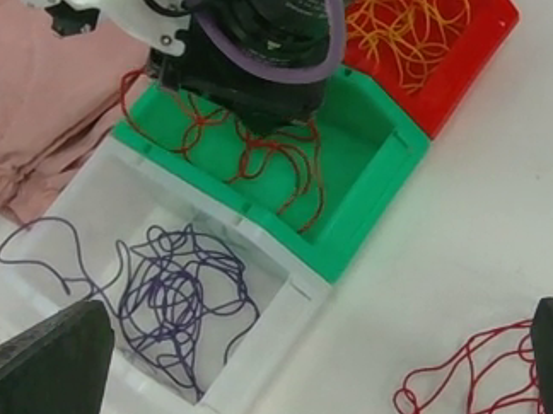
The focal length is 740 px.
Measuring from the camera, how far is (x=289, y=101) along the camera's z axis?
41.4cm

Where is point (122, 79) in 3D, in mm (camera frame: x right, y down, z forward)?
(-122, -102, 601)

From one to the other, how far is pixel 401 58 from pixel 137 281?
257mm

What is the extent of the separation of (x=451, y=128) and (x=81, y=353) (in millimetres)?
438

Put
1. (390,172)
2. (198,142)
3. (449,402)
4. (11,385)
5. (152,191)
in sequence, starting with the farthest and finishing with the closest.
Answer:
(198,142), (152,191), (390,172), (449,402), (11,385)

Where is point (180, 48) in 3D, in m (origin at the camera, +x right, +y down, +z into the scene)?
(-0.050, -0.084, 0.398)

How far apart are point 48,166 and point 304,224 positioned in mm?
208

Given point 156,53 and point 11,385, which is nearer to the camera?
point 11,385

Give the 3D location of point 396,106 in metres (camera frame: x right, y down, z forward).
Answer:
(0.079, -0.066, 0.479)

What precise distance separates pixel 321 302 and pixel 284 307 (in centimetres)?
4.6

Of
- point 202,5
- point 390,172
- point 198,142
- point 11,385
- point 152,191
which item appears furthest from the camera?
point 198,142

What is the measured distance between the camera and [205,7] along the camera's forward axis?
38.3 centimetres

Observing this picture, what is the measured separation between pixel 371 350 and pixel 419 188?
0.12 metres

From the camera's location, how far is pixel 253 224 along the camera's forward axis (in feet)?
1.48

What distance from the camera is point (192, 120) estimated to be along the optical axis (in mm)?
561

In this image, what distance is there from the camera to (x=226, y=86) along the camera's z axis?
0.40 meters

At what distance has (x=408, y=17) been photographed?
55.8cm

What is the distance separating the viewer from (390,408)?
0.46 meters

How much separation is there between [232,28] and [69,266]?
227 mm

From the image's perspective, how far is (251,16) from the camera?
359mm

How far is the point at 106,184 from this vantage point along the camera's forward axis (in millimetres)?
516

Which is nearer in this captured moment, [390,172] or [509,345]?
[509,345]

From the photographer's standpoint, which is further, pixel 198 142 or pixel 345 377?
pixel 198 142
